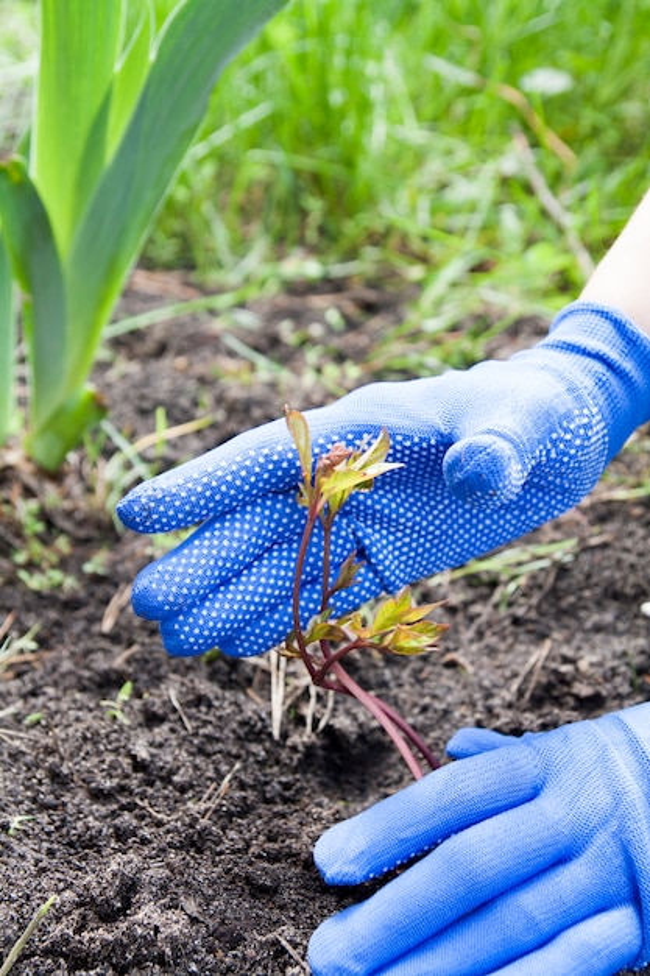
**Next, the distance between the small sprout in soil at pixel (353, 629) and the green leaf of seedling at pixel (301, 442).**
7.0 centimeters

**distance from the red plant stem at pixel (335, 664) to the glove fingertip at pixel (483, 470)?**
9.4 centimeters

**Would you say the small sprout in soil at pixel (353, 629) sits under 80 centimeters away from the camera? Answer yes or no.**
Yes

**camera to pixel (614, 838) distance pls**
57.1 centimeters

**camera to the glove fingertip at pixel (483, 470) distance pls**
55.6 centimeters

